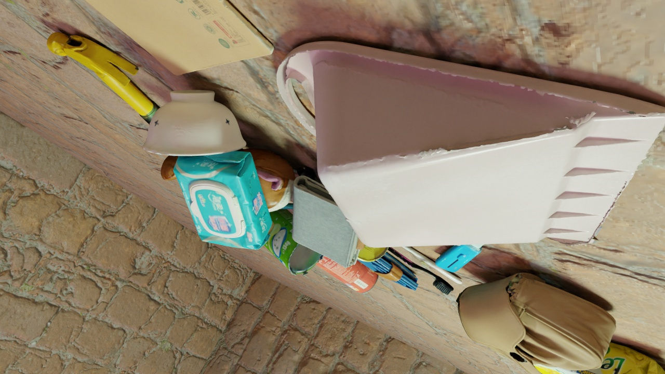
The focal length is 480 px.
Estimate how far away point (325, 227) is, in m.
0.61
